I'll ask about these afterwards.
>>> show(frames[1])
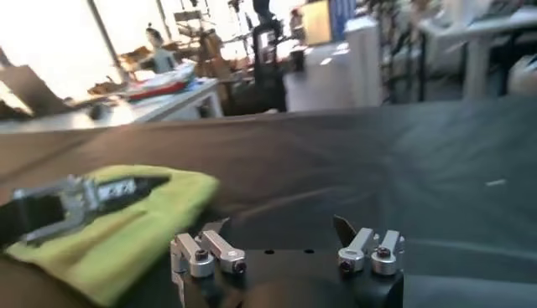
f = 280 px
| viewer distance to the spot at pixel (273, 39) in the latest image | 1.99 m |
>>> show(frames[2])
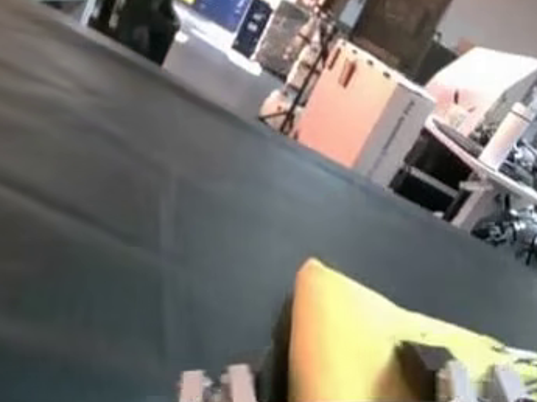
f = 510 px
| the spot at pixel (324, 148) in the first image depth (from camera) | 0.45 m |
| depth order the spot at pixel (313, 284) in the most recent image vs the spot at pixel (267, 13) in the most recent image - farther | the spot at pixel (267, 13) in the most recent image |
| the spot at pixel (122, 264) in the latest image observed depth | 0.24 m |
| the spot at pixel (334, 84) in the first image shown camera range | 3.81 m |
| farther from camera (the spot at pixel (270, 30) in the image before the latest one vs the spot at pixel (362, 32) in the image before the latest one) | the spot at pixel (270, 30) in the image before the latest one |
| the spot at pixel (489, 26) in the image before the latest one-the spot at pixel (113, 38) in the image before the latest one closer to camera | the spot at pixel (489, 26) in the image before the latest one |
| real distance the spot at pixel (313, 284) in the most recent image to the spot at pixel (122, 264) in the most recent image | 0.09 m |
